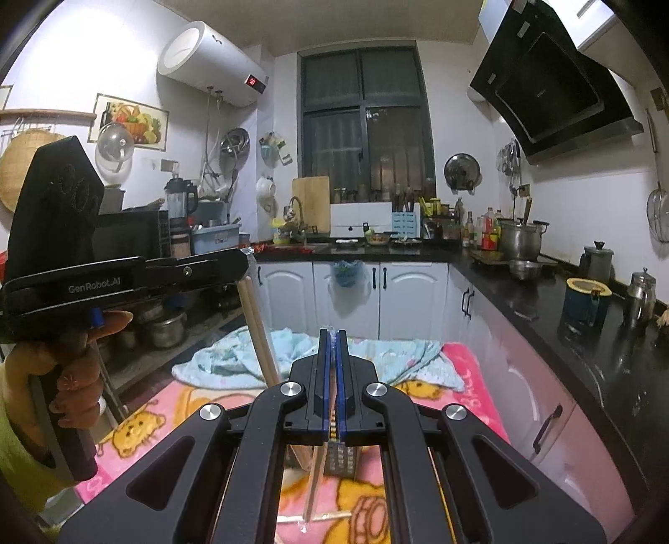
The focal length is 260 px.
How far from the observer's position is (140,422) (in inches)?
15.10

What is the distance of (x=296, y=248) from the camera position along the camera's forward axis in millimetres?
1607

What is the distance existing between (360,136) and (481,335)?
1.88 meters

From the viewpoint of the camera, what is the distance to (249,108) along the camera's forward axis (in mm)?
1691

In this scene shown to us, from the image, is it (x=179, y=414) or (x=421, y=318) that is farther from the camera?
(x=421, y=318)

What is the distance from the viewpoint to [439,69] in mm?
1533

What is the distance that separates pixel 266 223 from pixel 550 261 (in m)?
1.97

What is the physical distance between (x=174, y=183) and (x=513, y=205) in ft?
6.77

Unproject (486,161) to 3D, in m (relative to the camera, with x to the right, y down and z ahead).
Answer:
(1.215, -0.884, 1.606)

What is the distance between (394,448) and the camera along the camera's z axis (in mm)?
54

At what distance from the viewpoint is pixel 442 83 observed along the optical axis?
1567mm

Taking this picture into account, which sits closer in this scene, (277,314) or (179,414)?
(179,414)

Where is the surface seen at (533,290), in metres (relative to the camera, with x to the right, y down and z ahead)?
(0.651, 0.051, 0.640)

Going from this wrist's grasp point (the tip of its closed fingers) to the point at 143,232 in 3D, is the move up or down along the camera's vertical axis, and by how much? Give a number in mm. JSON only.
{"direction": "up", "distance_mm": 208}

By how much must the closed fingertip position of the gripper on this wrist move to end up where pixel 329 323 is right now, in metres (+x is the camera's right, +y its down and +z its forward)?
(-0.016, 0.278, 1.516)

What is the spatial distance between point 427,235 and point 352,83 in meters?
1.55

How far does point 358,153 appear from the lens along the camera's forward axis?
2044 mm

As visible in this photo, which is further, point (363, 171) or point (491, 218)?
point (363, 171)

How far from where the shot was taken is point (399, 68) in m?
1.72

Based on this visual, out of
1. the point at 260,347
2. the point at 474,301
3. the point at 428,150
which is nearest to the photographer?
the point at 260,347

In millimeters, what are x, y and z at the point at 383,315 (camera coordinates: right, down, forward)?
(314, 252, 1544)

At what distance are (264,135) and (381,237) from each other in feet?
4.13

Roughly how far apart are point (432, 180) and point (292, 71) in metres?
1.64

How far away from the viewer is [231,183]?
177.4cm

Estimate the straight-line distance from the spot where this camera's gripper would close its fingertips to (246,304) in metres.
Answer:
0.07

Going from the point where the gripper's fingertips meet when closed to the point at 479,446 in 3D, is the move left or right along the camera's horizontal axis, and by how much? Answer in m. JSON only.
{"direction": "right", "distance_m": 0.041}

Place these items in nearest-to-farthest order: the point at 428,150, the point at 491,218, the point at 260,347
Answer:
the point at 260,347
the point at 491,218
the point at 428,150
